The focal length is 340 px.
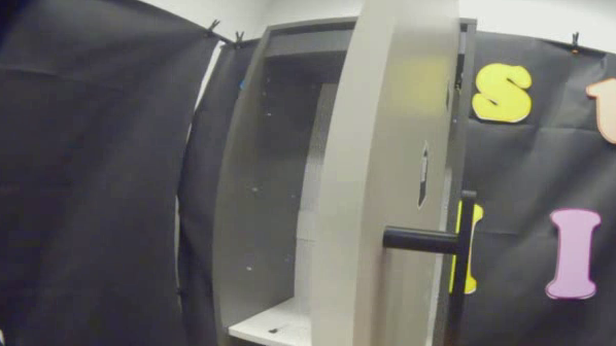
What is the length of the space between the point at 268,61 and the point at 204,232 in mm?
668

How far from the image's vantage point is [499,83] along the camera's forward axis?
2.486 ft

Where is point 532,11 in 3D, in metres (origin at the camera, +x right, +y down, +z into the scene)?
(0.650, -0.670, 0.817)

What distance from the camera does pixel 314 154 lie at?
0.68 metres

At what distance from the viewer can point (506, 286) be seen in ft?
2.05

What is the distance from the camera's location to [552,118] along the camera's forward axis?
67.9 cm

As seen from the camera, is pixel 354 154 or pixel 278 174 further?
pixel 278 174

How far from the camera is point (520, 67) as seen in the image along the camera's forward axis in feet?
2.44

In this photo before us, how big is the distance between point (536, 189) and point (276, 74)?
65.1 centimetres

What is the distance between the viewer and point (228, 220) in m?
0.51

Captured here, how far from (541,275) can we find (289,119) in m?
0.68

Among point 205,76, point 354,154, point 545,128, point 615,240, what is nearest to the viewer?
point 354,154

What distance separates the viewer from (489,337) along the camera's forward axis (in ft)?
2.00

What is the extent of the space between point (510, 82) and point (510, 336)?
76.1cm

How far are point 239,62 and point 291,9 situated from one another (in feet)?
1.67

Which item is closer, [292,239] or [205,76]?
[292,239]

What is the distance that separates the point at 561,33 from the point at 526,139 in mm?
480

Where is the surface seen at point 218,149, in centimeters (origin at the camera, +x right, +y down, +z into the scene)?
(-29.2, -9.1, 104.8)

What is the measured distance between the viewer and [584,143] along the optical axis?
0.62 meters

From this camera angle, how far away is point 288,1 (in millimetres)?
1419

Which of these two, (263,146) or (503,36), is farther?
(503,36)

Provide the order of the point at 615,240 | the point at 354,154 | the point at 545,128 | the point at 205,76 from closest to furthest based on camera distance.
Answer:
1. the point at 354,154
2. the point at 615,240
3. the point at 545,128
4. the point at 205,76

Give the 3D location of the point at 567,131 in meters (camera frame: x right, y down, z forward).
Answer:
(0.628, -0.153, 0.648)
